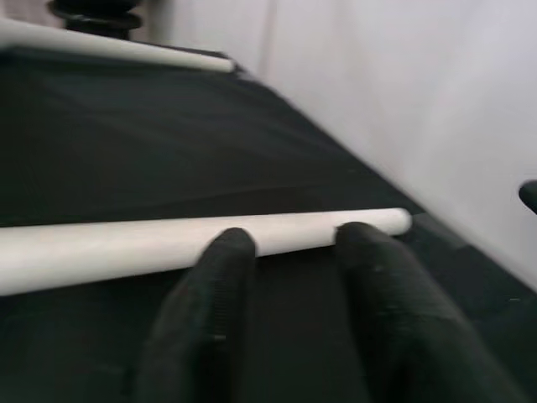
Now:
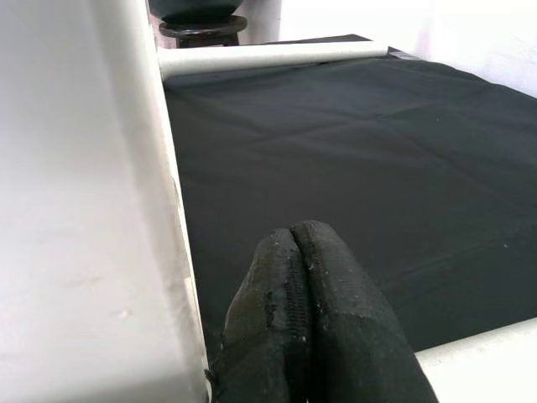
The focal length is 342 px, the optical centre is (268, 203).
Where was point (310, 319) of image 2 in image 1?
on the gripper
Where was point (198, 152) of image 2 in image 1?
out of view
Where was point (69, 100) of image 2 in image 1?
out of view
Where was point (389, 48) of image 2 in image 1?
[237, 68]
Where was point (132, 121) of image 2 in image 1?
out of view
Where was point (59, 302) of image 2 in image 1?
out of view
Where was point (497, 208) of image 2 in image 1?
[214, 180]
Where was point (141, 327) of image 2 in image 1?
out of view
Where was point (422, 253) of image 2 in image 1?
[131, 199]
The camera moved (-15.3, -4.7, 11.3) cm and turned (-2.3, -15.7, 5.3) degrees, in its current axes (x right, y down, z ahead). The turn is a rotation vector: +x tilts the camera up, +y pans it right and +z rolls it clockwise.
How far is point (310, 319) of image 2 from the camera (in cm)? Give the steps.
Match in image 1: it moves with the camera, so can't triangulate
Estimated depth ≈ 6.3 cm
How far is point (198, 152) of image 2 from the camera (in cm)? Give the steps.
Match in image 1: out of view, so can't triangulate
Estimated depth ≈ 38.0 cm
